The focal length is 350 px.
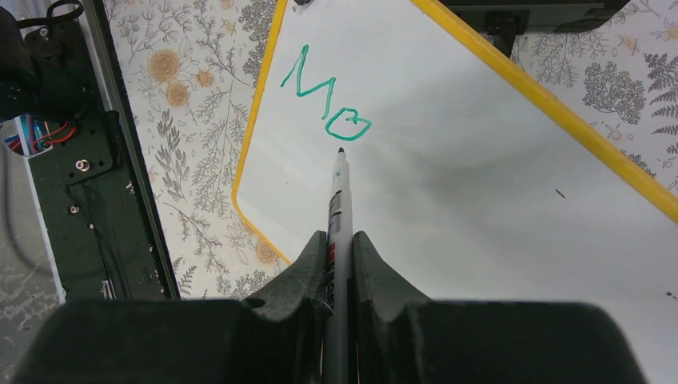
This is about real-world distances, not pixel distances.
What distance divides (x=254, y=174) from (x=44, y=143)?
0.32 metres

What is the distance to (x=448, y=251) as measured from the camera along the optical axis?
0.22m

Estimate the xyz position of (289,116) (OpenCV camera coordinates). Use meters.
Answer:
(-0.036, -0.054, 0.237)

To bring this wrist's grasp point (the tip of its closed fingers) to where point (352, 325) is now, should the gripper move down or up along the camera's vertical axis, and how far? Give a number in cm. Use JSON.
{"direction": "down", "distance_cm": 1.9}

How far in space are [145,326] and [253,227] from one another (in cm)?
34.0

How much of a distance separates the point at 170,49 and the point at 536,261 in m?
0.44

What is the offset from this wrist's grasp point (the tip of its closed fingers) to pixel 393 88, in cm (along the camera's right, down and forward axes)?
(2.7, -7.4, 2.8)

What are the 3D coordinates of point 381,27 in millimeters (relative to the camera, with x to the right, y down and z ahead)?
(19, -80, 163)

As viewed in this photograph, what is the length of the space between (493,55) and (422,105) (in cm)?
4.0

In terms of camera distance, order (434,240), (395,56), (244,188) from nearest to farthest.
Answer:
(395,56)
(434,240)
(244,188)

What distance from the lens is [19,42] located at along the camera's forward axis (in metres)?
0.32

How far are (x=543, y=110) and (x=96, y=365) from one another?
0.525 feet

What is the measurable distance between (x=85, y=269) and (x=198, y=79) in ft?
0.86

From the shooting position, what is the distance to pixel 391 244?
25.0cm

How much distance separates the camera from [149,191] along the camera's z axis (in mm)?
413

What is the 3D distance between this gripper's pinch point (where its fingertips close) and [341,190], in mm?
21

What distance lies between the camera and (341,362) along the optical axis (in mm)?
88

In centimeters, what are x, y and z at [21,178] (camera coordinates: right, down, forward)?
(-39.8, -2.1, 42.5)

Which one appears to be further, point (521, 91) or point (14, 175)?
point (14, 175)

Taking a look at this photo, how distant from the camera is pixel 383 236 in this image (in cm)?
24.9

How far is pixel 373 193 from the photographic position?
23.0 cm

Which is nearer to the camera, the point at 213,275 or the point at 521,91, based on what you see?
the point at 521,91

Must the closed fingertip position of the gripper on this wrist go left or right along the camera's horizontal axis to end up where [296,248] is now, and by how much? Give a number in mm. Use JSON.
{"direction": "left", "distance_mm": 43}

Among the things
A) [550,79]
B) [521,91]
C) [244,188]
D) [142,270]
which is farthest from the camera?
[142,270]

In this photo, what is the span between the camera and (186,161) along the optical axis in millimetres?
404

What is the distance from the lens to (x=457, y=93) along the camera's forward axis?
0.16 m
